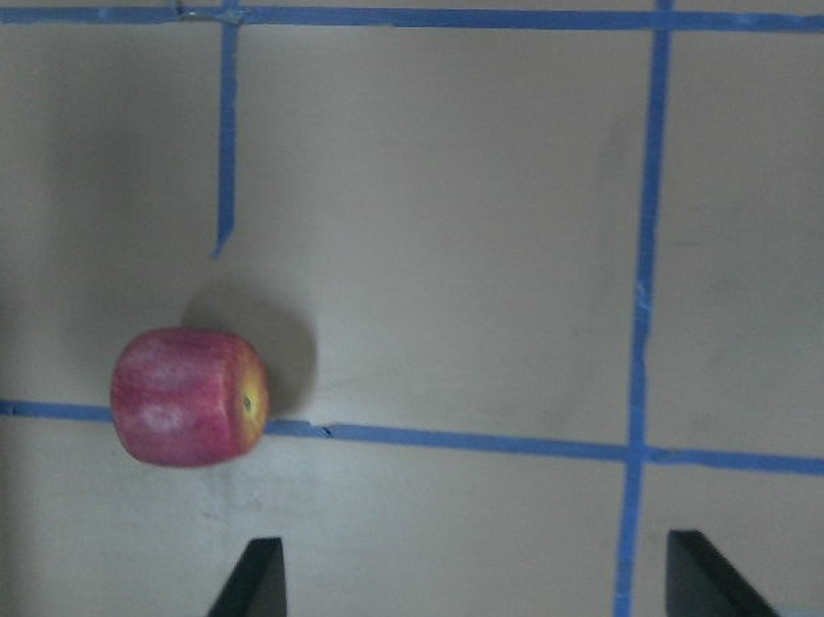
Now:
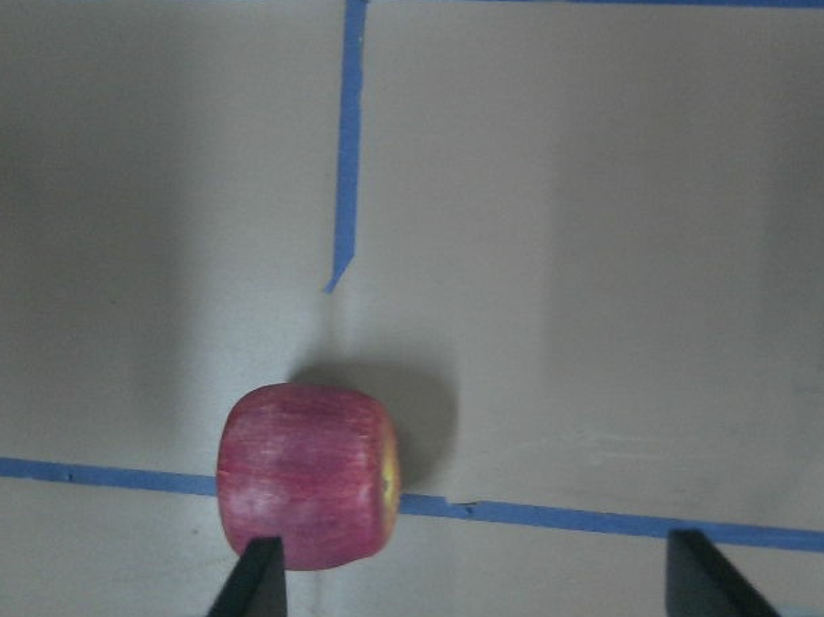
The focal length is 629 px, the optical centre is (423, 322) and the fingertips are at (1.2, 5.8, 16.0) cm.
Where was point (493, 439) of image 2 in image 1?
[345, 374]
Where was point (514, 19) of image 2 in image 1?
[354, 40]
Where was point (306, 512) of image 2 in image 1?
[176, 418]
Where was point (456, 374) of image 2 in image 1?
[315, 322]
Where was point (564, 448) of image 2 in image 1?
[400, 380]
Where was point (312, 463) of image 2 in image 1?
[181, 382]
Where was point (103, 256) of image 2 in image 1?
[36, 231]
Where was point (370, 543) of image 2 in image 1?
[229, 444]
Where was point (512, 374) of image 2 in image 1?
[358, 322]
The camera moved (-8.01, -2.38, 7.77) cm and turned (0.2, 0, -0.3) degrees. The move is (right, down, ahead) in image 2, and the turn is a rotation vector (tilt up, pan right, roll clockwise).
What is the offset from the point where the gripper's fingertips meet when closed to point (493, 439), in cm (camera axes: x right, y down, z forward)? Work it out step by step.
Same point in image 1: (345, 374)
Lens distortion: small
Corrected for the turn = (345, 374) rotated by (-0.2, 0, 0.3) degrees = (345, 376)
Parallax in x = 345 - 493 = -148 px
Pixels from centre = 345 - 423 = -78 px
Depth = (focal length · move right - pixels from centre · move ahead) / parallax = (629 · (-8.01) - (-78) · 7.77) / (-148) = (-5038.29 - (-606.06)) / (-148) = -4432.23 / (-148) = 29.9 cm
Right of the camera = (x - centre x) · depth / focal length = (493 - 423) · 29.9 / 629 = 3.3 cm
Down from the camera = (y - centre y) · depth / focal length = (439 - 322) · 29.9 / 629 = 5.6 cm
Offset = (right, down, depth) - fingertips = (3.3, 5.6, 29.9) - (1.2, 5.8, 16.0) = (2.1, -0.2, 13.9) cm
Is that point where the fingertips would close? no
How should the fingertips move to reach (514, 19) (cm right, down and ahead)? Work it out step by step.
Same point in image 1: (354, 40)
Lens distortion: small
Corrected for the turn = (354, 40) rotated by (-0.2, 0, 0.3) degrees = (356, 42)
Parallax in x = 356 - 514 = -158 px
Pixels from centre = 356 - 423 = -67 px
Depth = (focal length · move right - pixels from centre · move ahead) / parallax = (629 · (-8.01) - (-67) · 7.77) / (-158) = (-5038.29 - (-520.59)) / (-158) = -4517.7 / (-158) = 28.6 cm
Right of the camera = (x - centre x) · depth / focal length = (514 - 423) · 28.6 / 629 = 4.1 cm
Down from the camera = (y - centre y) · depth / focal length = (19 - 322) · 28.6 / 629 = -13.8 cm
Offset = (right, down, depth) - fingertips = (4.1, -13.8, 28.6) - (1.2, 5.8, 16.0) = (2.9, -19.6, 12.6) cm
Is that point where the fingertips would close? no
